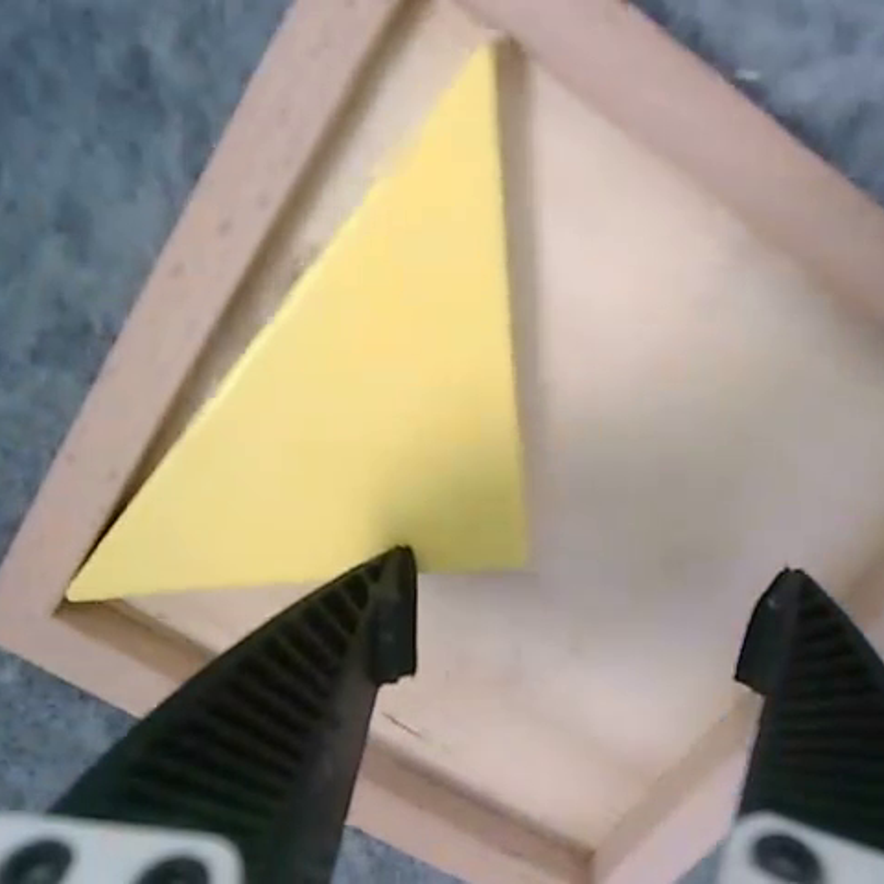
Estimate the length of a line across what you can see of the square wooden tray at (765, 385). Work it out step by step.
Physical span ≈ 12.6 cm
Opposite edges: (373, 833), (750, 107)
Span in the image = sqrt((750 - 373)^2 + (833 - 107)^2) = 818 px
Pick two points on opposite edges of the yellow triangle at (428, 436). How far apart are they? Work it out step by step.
Physical span ≈ 4.2 cm
Opposite edges: (274, 319), (522, 507)
Span in the image = sqrt((522 - 274)^2 + (507 - 319)^2) = 311 px
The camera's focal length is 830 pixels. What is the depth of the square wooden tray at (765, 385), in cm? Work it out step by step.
Depth = focal length * physical span / span in the image = 830 * 12.6 / 818 = 12.8 cm
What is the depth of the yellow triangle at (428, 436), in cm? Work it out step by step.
Depth = focal length * physical span / span in the image = 830 * 4.2 / 311 = 11.2 cm
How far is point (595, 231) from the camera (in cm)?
11.1
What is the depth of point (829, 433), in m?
0.123
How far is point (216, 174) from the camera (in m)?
0.102
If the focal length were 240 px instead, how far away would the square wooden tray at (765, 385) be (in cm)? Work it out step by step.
Depth = focal length * physical span / span in the image = 240 * 12.6 / 818 = 3.7 cm
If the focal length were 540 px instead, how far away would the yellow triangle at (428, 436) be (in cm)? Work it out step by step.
Depth = focal length * physical span / span in the image = 540 * 4.2 / 311 = 7.3 cm
